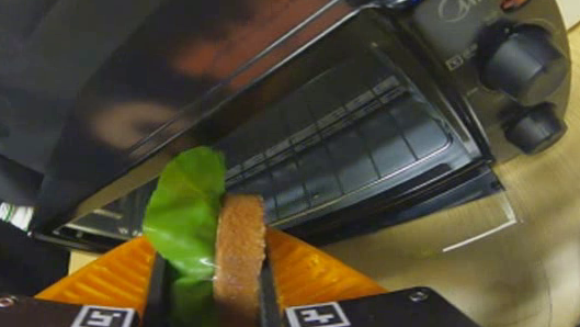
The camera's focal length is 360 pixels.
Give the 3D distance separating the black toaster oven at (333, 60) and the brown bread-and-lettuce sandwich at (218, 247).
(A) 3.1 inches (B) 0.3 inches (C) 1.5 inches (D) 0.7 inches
A
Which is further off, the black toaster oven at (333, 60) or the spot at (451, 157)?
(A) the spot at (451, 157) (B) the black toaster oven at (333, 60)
A
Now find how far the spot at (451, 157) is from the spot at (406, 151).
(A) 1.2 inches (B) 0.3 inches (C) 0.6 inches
A
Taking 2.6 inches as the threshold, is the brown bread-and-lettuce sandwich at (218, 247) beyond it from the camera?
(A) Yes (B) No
A
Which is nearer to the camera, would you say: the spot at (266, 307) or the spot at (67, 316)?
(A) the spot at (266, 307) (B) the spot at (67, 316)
B
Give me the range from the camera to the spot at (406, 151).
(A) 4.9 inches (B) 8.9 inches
B
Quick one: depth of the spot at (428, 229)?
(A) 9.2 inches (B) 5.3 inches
A
